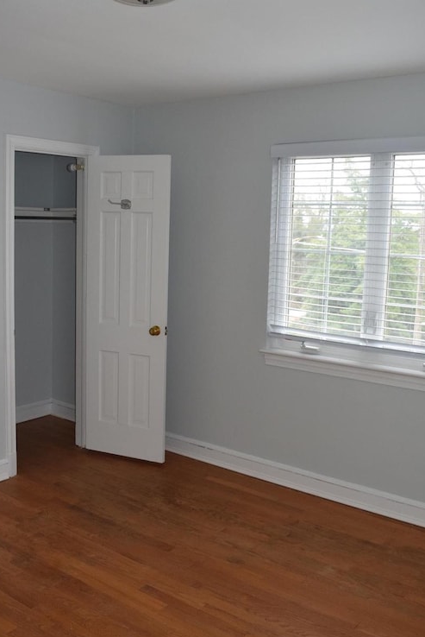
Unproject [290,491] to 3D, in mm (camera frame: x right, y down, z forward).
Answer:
(505, 1125, 4293)

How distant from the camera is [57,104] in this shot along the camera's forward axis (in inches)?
173

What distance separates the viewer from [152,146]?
4917 millimetres

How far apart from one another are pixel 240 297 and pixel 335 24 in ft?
6.88

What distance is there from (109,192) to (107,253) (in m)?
0.43

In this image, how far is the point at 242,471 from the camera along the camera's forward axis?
4.58 meters

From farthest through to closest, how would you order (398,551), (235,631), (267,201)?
(267,201), (398,551), (235,631)

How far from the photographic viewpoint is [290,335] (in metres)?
4.31

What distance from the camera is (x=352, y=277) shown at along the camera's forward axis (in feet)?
13.1

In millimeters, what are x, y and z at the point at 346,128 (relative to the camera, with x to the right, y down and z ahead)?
(812, -1148, 3928)

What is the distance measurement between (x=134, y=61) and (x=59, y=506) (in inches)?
102

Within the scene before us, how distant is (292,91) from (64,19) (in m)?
1.77

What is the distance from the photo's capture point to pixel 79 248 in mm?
4816

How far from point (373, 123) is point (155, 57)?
1.33 meters

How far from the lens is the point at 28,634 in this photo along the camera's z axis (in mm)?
2707

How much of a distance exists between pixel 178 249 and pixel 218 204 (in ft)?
1.57

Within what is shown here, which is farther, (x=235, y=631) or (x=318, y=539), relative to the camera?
(x=318, y=539)

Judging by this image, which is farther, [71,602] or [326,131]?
[326,131]

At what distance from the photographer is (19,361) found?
5464 mm

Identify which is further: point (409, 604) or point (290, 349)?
point (290, 349)

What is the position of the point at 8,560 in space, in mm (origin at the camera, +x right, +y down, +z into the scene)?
(-1024, 1211, 3303)

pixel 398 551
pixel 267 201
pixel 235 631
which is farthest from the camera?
pixel 267 201

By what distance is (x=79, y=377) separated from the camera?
16.4ft
